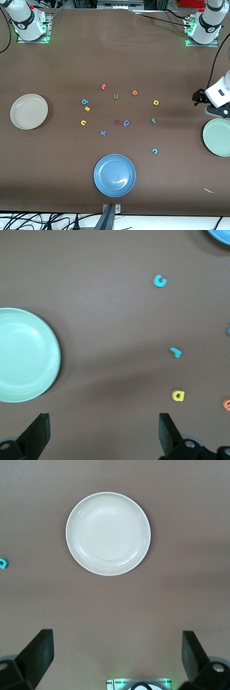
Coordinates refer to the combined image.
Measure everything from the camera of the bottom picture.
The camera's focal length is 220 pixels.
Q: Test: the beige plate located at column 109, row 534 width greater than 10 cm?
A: yes
